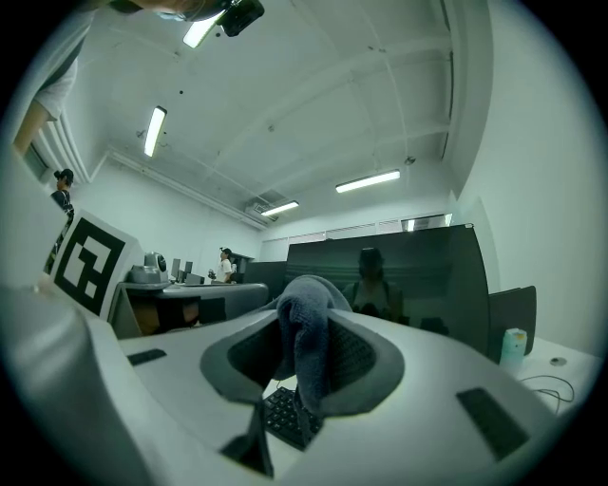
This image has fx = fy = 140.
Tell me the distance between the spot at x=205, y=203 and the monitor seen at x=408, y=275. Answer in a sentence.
Measured in 3D, the distance from the spot at x=205, y=203 to the monitor seen at x=408, y=275 is 4.26 m.
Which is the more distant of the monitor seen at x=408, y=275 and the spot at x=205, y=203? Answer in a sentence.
Measured from the camera, the farther of the monitor seen at x=408, y=275 and the spot at x=205, y=203 is the spot at x=205, y=203.
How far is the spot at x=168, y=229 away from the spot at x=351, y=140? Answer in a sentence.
Measured point to point, the spot at x=168, y=229 and the spot at x=351, y=140 are 4.48 m apart.
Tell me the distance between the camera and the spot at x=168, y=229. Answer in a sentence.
The range from the camera to the spot at x=168, y=229 is 2.69 m.
